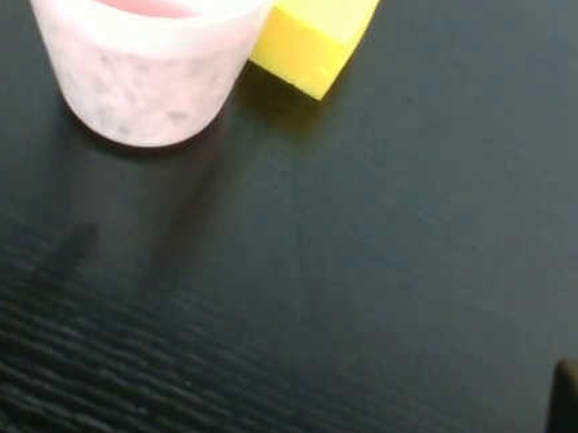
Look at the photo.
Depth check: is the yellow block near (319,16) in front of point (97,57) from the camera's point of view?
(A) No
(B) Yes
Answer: A
